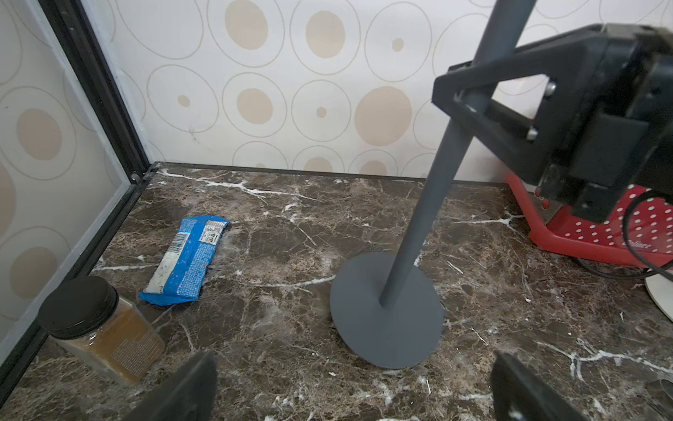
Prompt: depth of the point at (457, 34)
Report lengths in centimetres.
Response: 41.4 cm

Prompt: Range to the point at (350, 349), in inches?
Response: 12.1 in

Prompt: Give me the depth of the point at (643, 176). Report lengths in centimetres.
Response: 11.9 cm

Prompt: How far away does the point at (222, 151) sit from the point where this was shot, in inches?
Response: 20.8 in

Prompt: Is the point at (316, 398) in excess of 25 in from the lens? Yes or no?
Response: no

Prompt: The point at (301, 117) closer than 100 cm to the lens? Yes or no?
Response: yes

